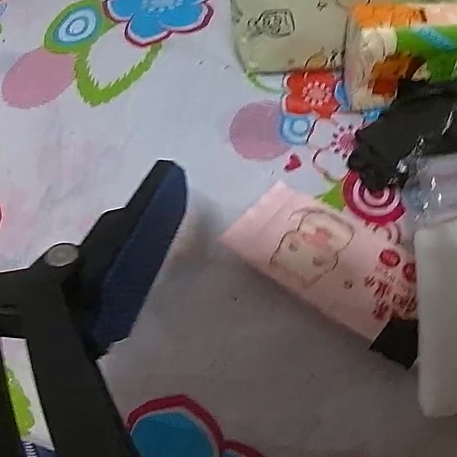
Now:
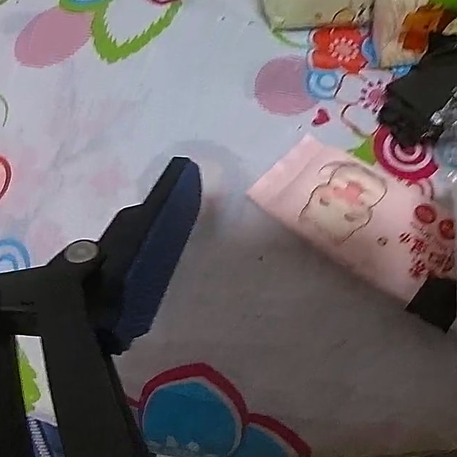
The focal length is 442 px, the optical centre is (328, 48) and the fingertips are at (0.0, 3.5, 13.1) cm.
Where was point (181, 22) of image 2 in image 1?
[160, 66]
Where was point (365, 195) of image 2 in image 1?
[332, 241]
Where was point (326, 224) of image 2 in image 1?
[294, 269]
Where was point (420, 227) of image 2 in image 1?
[384, 270]
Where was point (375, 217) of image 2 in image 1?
[342, 261]
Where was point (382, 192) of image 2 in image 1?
[349, 237]
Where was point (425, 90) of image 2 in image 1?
[392, 138]
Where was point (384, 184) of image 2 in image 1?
[351, 230]
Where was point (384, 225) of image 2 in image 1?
[350, 269]
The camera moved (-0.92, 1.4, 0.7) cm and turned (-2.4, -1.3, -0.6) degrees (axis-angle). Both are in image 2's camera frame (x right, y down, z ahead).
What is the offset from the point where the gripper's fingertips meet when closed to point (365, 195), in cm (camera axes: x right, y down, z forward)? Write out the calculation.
In image 1: (332, 241)
Lens distortion: noticeable, but triangulation still works here
Corrected for the turn = (332, 241) rotated by (2.4, 1.3, 0.6) degrees = (340, 219)
Parallax in x = 340 - 365 = -25 px
Pixels from centre = 340 - 328 = 12 px
Depth = (focal length · move right - pixels from centre · move ahead) / parallax = (442 · (-0.92) - 12 · 0.7) / (-25) = (-406.64 - 8.4) / (-25) = -415.04 / (-25) = 16.6 cm
Right of the camera ≈ 1.4 cm
Down from the camera ≈ 5.8 cm
Offset = (right, down, depth) - fingertips = (1.4, 5.8, 16.6) - (0.0, 3.5, 13.1) = (1.4, 2.3, 3.5) cm
Between the fingers? no
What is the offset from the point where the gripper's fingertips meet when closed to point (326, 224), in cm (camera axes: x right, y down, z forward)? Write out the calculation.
In image 1: (294, 269)
Lens distortion: too large to triangulate
Depth by eye ≈ 14.8 cm
Right of the camera ≈ -0.1 cm
Down from the camera ≈ 6.3 cm
Offset = (right, down, depth) - fingertips = (-0.1, 6.3, 14.8) - (0.0, 3.5, 13.1) = (-0.1, 2.8, 1.7) cm
Between the fingers? no
